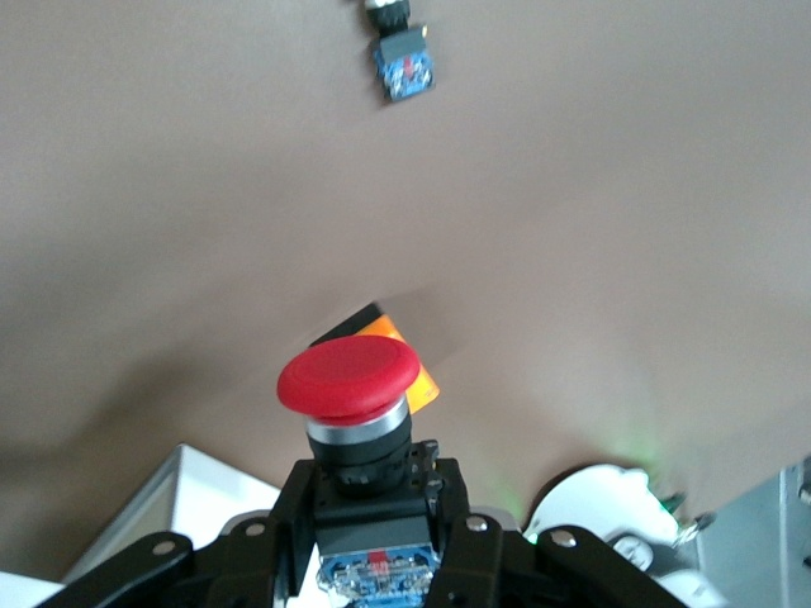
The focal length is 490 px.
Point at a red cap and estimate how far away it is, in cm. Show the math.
Position in the image: (345, 380)
Opposite edges: (279, 380), (413, 380)
Apparent size = 413 - 279 = 134 px
True size ≈ 3.7 cm
Distance from the camera = focal length × true size / apparent size = 490 × 3.7 / 134 = 13.5 cm
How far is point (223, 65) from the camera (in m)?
0.33
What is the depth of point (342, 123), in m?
0.37
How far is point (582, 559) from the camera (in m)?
0.10
